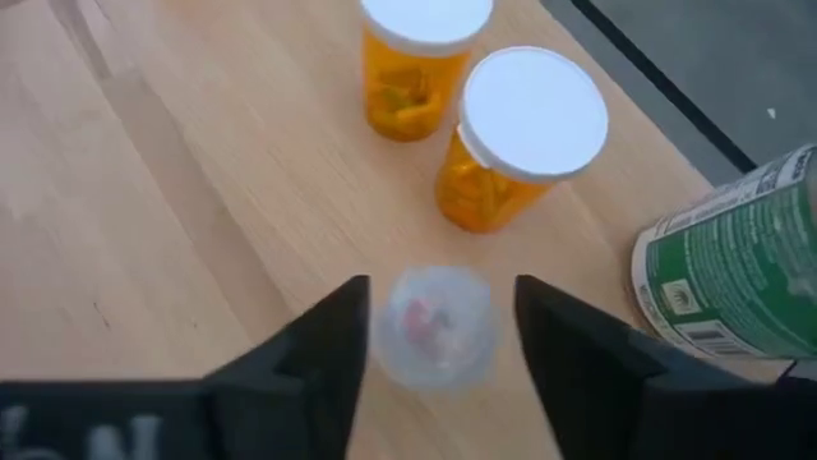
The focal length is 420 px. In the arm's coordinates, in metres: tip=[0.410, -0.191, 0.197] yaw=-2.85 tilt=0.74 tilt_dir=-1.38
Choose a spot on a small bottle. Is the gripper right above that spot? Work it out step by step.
Small bottle: pixel (421, 32)
Spot straight below the gripper: (424, 329)
Offset right in the picture ≈ -0.008 m
Offset up in the picture ≈ 0.077 m
Picture right, in the arm's axes = (cos(yaw), sin(yaw)) = (cos(-2.85), sin(-2.85)) = (-0.958, -0.287)
Picture up, in the arm's axes = (-sin(yaw), cos(yaw)) = (0.287, -0.958)
Move = offset right * picture right + offset up * picture up = -0.008 * (-0.958, -0.287) + 0.077 * (0.287, -0.958) = (0.030, -0.071) m
New position = tip + move = (0.410, -0.191) + (0.030, -0.071) = (0.440, -0.262) m
Distance to move = sqrt(0.030^2 + (-0.071)^2) = 0.077 m
Lined up (within 0.02 m)? 0.077 >= 0.02, so no
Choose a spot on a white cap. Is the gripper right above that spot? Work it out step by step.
White cap: pixel (531, 129)
Spot straight below the gripper: (424, 329)
Offset right in the picture ≈ 0.024 m
Offset up in the picture ≈ 0.047 m
Picture right, in the arm's axes = (cos(yaw), sin(yaw)) = (cos(-2.85), sin(-2.85)) = (-0.958, -0.287)
Picture up, in the arm's axes = (-sin(yaw), cos(yaw)) = (0.287, -0.958)
Move = offset right * picture right + offset up * picture up = 0.024 * (-0.958, -0.287) + 0.047 * (0.287, -0.958) = (-0.010, -0.052) m
New position = tip + move = (0.410, -0.191) + (-0.010, -0.052) = (0.400, -0.243) m
Distance to move = sqrt((-0.010)^2 + (-0.052)^2) = 0.053 m
Lined up (within 0.02 m)? 0.053 >= 0.02, so no
